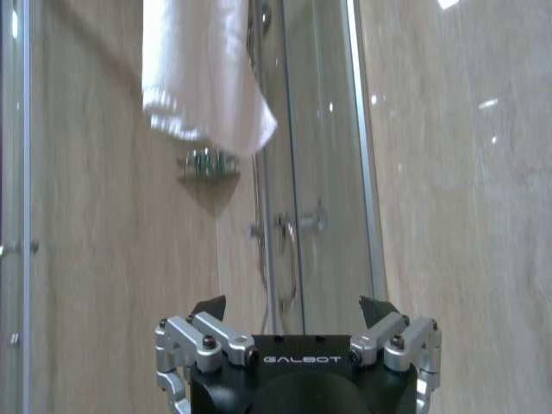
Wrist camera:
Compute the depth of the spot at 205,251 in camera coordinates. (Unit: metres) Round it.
Close to 1.44 metres.
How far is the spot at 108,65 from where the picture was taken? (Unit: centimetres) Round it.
The depth is 119 centimetres.
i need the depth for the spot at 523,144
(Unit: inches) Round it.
Around 27 inches.
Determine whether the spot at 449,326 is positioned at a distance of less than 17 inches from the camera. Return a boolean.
False
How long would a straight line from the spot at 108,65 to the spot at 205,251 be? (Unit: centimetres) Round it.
Around 75 centimetres.
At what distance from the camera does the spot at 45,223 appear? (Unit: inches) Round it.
39 inches, roughly.
